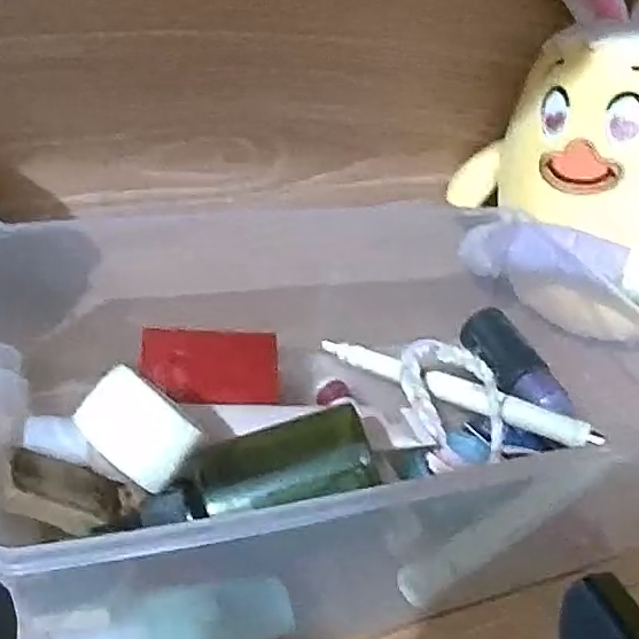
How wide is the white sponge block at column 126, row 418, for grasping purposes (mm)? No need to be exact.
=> 37 mm
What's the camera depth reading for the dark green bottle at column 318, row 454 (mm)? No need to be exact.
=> 208 mm
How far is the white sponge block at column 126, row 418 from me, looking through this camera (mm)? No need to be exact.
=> 208 mm
